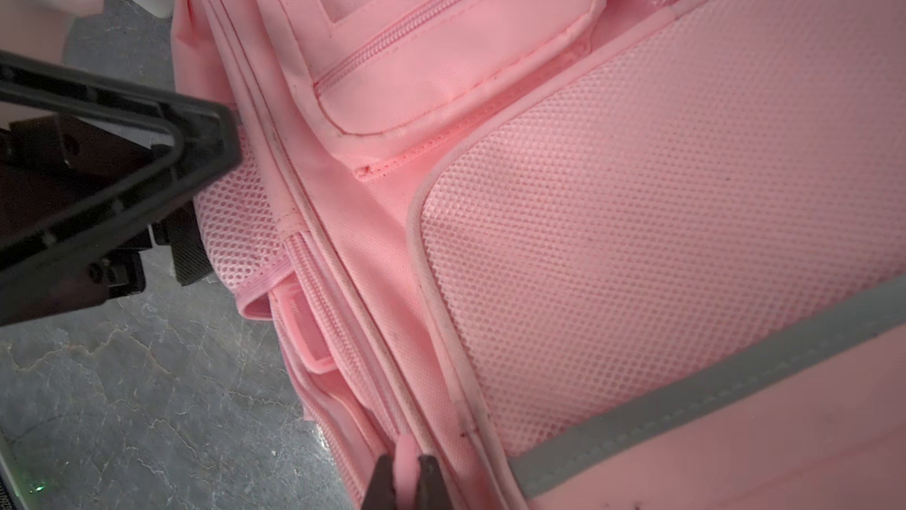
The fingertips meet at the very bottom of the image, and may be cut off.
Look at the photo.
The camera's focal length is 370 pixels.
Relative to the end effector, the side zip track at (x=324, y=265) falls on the left.
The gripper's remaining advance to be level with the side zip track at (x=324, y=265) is 51 mm.
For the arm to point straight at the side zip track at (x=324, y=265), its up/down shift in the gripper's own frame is 32 mm up.
